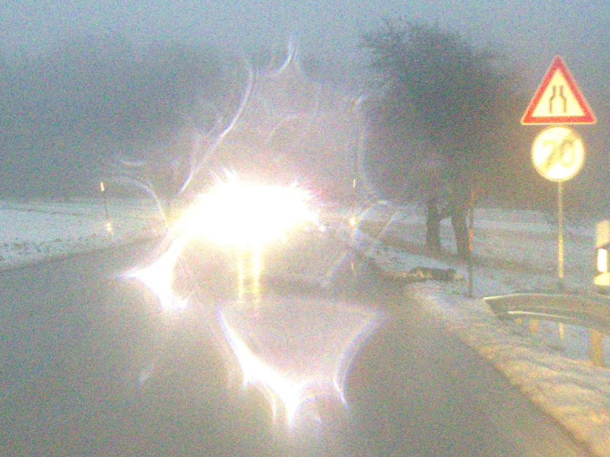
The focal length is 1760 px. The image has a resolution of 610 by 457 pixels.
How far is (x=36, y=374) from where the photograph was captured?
13894 millimetres

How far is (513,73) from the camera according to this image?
738 inches

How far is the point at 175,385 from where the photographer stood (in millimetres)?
13478

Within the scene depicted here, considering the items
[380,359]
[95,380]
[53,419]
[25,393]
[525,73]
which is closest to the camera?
[53,419]

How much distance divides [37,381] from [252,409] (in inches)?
99.7

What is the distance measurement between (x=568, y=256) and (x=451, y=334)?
3729 mm

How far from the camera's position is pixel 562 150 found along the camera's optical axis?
61.5ft

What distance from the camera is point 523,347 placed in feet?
52.0

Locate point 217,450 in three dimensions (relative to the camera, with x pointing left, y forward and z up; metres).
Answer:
(0.50, 10.09, -1.26)

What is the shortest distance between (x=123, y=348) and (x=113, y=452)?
20.7ft

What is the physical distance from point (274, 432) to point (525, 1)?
9.05 meters

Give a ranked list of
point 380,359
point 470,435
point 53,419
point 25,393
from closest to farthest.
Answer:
point 470,435
point 53,419
point 25,393
point 380,359

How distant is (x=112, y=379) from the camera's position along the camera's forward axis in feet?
45.4

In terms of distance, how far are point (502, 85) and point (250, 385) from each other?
674 cm

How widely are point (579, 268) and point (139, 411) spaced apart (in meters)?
4.68

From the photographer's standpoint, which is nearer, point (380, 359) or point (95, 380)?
point (95, 380)

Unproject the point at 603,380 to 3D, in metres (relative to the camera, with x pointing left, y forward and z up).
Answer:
(-2.23, 13.17, -1.13)

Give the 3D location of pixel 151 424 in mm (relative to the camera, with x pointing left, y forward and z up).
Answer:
(985, 11317, -1248)

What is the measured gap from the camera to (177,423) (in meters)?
11.3

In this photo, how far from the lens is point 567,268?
1477 centimetres

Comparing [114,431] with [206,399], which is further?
[206,399]

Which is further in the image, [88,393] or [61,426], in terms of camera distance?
[88,393]

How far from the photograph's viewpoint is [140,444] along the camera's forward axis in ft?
33.9
